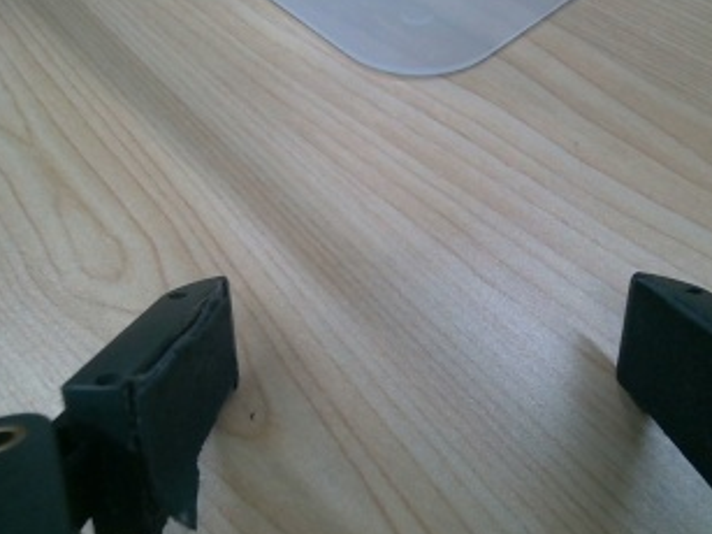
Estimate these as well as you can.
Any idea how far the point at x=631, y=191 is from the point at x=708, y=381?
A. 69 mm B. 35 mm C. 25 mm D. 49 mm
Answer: A
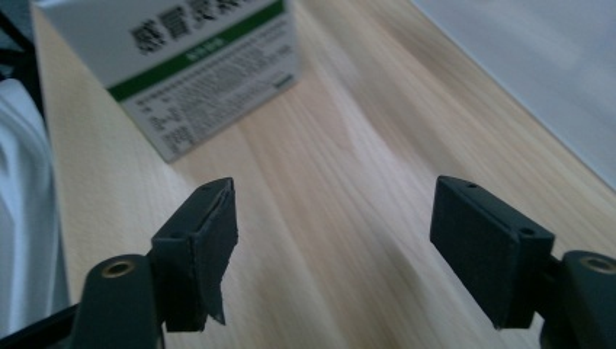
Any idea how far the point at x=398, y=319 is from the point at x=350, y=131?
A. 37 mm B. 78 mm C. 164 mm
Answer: B
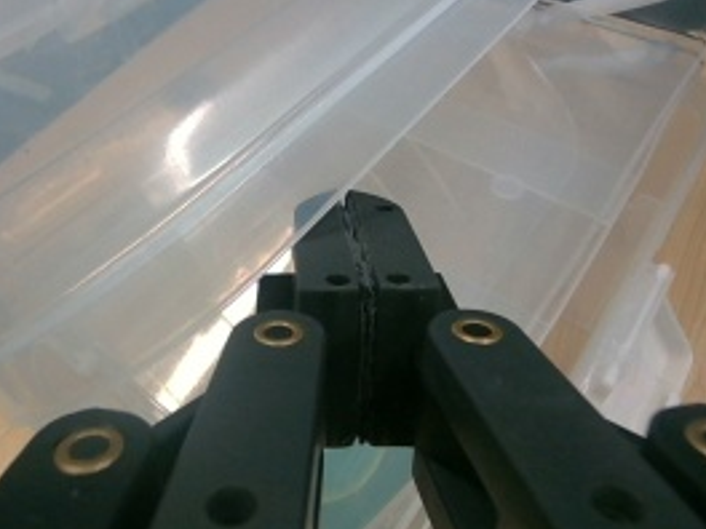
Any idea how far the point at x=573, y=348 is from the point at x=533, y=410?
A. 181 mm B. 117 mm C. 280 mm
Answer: C
